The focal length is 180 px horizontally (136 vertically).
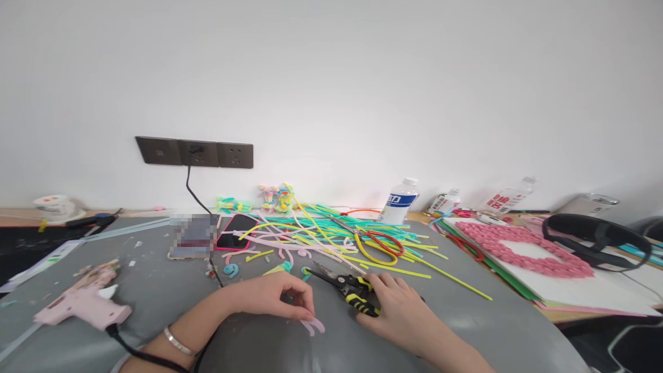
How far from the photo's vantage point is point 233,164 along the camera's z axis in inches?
16.32

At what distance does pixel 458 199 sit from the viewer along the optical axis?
0.67 m

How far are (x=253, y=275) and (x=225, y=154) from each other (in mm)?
359

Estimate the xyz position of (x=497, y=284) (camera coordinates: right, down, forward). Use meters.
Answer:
(0.341, 0.276, 0.452)

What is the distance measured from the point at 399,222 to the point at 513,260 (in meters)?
0.26

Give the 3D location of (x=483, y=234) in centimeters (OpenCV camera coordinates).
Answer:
(41.5, 18.2, 59.4)

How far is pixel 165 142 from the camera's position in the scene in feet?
1.10

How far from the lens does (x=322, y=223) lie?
19.47 inches

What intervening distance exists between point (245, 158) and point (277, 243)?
28.4 cm

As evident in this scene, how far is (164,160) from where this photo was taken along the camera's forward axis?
1.173ft

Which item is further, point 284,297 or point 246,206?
point 246,206

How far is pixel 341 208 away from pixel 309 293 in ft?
1.29

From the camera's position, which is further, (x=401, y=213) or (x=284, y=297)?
(x=401, y=213)

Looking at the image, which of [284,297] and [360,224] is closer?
[284,297]

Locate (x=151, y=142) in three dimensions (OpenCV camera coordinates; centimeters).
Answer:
(-40.4, -13.4, 32.8)

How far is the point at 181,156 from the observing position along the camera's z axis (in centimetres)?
36.4

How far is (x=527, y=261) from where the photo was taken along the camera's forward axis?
519mm

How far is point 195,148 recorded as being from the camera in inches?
13.90

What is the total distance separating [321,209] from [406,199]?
0.741 ft

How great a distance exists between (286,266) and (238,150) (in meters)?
0.36

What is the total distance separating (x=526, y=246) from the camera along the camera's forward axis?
1.954ft
